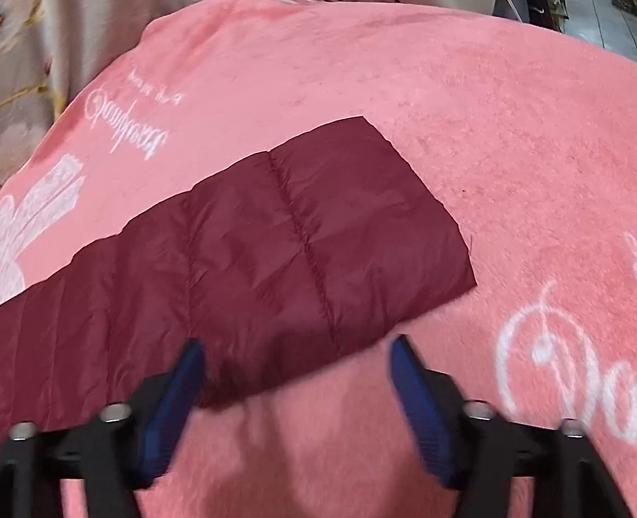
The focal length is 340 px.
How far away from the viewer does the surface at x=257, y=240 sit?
171 millimeters or so.

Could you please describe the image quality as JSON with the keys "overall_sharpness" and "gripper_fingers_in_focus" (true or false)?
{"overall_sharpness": "somewhat soft", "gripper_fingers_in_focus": false}

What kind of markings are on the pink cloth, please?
White lettering and drawn designs

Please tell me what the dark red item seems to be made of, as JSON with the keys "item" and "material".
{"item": "dark red item", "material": "thin, smooth synthetic fabric, such as nylon or polyester"}

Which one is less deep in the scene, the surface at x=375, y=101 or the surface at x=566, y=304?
The surface at x=566, y=304.

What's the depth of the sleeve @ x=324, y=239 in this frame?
159 millimeters, roughly.

